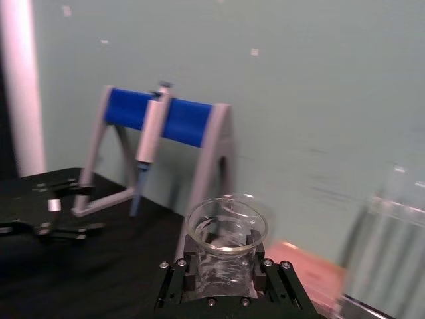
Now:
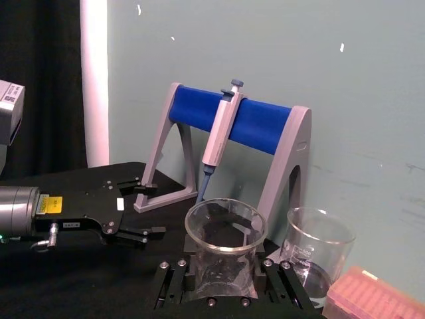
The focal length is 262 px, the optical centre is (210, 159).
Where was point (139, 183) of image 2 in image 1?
[75, 184]
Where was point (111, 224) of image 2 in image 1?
[43, 225]
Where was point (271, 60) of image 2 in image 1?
[198, 63]
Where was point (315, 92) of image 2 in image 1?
[235, 91]
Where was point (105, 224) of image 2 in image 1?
[36, 225]
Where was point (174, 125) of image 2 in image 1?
[111, 127]
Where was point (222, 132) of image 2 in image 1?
[153, 130]
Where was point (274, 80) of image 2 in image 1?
[201, 81]
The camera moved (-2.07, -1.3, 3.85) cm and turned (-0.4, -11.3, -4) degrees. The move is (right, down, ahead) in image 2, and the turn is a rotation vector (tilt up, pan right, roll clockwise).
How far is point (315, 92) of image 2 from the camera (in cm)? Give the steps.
Same point in image 1: (235, 91)
Lens distortion: small
Without the rotation = (235, 91) rotated by (0.4, 11.3, 4) degrees = (294, 90)
Parallax in x = 294 - 315 = -21 px
Pixels from centre = 294 - 210 = 84 px
Depth = (focal length · move right - pixels from centre · move ahead) / parallax = (262 · (-2.07) - 84 · 3.85) / (-21) = (-542.34 - 323.4) / (-21) = -865.74 / (-21) = 41.2 cm
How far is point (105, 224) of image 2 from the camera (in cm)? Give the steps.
Same point in image 1: (36, 225)
Lens distortion: small
Without the rotation = (36, 225) rotated by (0.4, 11.3, 4) degrees = (99, 207)
Parallax in y = 207 - 224 = -17 px
Pixels from centre = 207 - 159 = 48 px
Depth = (focal length · move down - pixels from centre · move ahead) / parallax = (262 · (-1.3) - 48 · 3.85) / (-17) = (-340.6 - 184.8) / (-17) = -525.4 / (-17) = 30.9 cm
